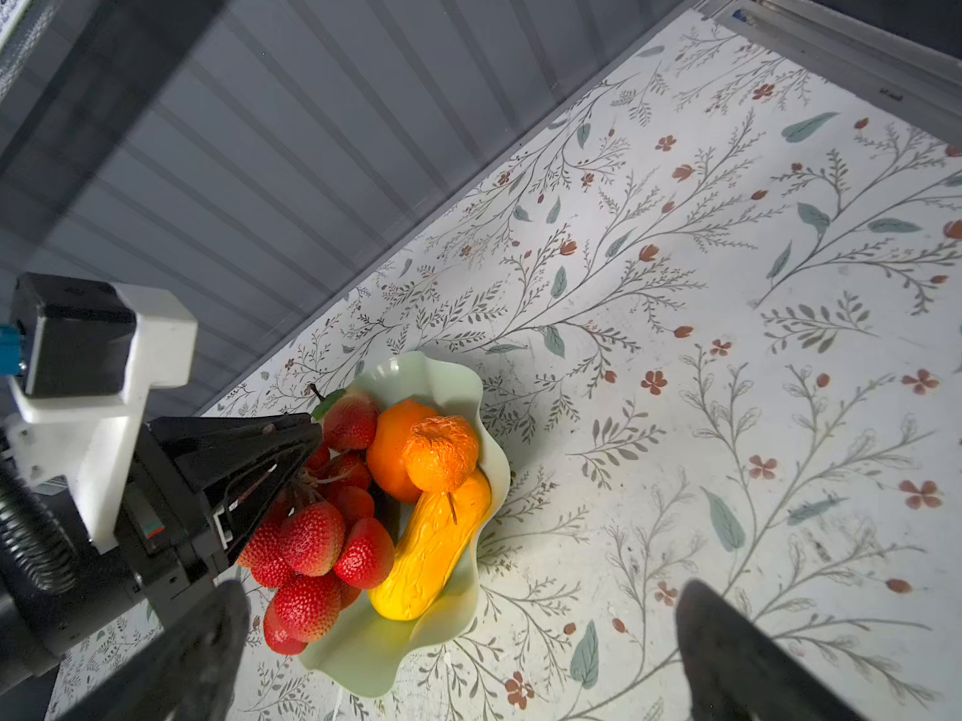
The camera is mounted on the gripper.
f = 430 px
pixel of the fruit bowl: (383, 664)
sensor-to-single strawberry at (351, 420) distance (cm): 33
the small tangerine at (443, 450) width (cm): 5
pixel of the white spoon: not in the image
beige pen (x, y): not in frame
